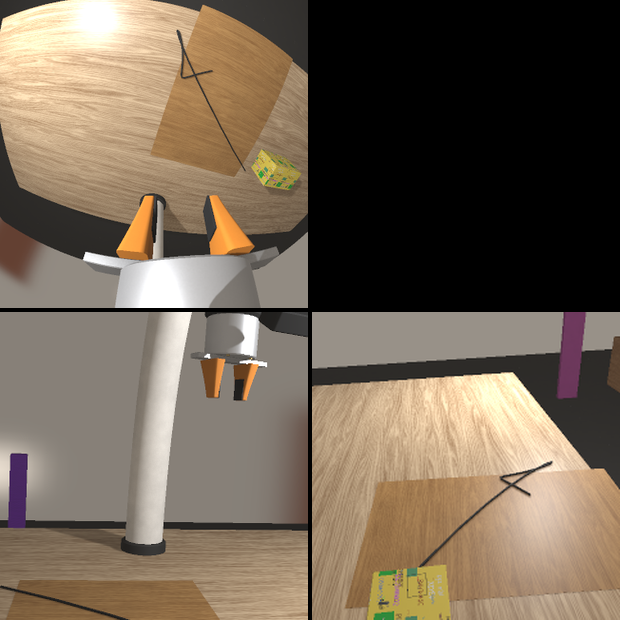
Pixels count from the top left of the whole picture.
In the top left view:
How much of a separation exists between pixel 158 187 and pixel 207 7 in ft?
1.683

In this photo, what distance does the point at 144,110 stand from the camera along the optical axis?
0.367 m

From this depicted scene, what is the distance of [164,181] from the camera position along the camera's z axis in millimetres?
473

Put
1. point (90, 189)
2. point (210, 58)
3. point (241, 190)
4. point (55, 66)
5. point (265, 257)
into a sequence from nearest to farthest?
point (265, 257) → point (210, 58) → point (55, 66) → point (241, 190) → point (90, 189)

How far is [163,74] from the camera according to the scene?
318 mm

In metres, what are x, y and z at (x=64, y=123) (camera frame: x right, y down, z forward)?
(-0.258, -0.087, 0.395)

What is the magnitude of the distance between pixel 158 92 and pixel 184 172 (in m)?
0.239

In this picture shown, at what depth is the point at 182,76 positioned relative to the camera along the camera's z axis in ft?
1.040

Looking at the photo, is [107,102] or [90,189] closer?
[107,102]

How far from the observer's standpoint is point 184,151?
41.6 cm

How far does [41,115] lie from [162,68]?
376mm

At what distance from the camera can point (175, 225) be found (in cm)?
59.7

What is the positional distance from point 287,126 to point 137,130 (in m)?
0.443

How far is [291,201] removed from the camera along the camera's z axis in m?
0.510

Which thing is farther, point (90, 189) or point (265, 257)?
point (90, 189)

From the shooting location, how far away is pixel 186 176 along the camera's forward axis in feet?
1.507

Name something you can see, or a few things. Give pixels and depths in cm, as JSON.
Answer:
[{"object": "box", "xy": [275, 171], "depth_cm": 32.2}]

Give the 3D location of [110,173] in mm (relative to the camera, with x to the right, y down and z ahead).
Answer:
(-136, 61, 474)
